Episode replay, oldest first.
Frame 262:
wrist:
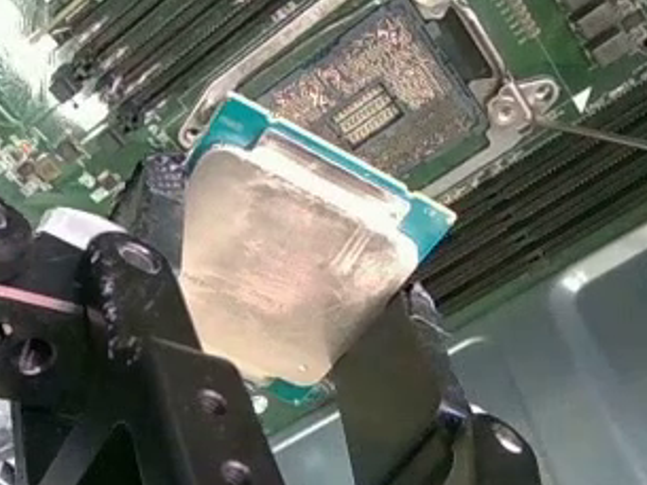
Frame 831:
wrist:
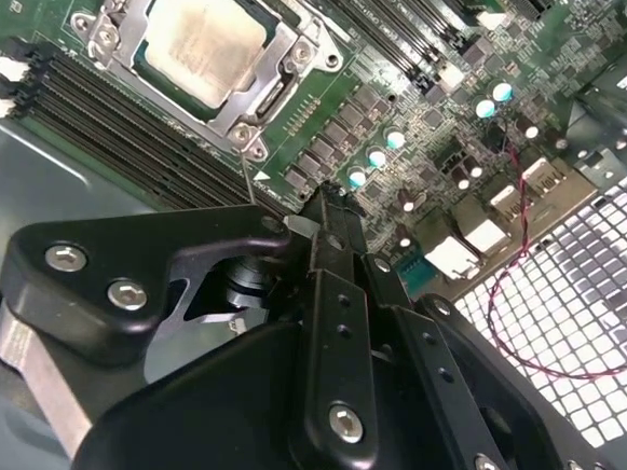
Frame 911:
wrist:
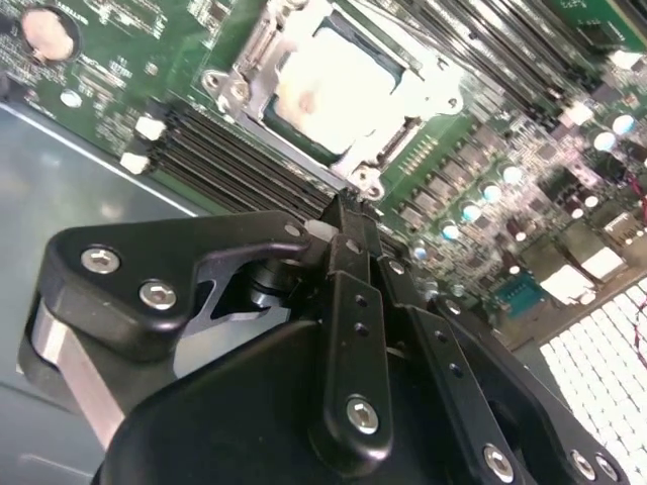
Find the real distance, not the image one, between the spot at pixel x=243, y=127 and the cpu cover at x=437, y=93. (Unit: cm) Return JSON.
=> {"value_cm": 9.1}
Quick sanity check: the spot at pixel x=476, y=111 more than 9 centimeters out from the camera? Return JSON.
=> {"value": true}
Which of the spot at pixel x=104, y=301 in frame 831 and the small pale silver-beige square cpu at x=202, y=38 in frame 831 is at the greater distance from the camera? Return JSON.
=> {"value": "small pale silver-beige square cpu at x=202, y=38 in frame 831"}
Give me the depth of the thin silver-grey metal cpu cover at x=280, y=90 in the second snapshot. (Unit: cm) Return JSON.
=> {"value_cm": 19.1}
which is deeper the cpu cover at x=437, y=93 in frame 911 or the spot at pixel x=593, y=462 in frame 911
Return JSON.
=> {"value": "cpu cover at x=437, y=93 in frame 911"}
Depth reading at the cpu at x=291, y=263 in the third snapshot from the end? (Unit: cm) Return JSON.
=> {"value_cm": 14.7}
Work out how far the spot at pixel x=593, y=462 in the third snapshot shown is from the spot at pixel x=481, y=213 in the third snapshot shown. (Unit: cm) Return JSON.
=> {"value_cm": 15.0}
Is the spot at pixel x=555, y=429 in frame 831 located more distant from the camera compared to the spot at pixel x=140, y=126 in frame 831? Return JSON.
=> {"value": false}
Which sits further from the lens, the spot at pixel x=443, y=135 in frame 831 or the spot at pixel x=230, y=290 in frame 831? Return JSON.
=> {"value": "spot at pixel x=443, y=135 in frame 831"}
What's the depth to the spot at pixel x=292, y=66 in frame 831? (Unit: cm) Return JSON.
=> {"value_cm": 18.6}
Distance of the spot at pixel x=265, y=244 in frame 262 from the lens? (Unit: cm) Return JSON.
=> {"value_cm": 14.5}
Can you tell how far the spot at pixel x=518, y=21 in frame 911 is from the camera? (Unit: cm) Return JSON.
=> {"value_cm": 16.1}
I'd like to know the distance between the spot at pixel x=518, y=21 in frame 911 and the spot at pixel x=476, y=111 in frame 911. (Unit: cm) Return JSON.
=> {"value_cm": 3.8}
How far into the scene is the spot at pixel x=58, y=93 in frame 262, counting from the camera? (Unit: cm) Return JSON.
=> {"value_cm": 24.6}
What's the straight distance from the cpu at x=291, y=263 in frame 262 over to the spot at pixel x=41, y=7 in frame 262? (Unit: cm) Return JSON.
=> {"value_cm": 14.5}
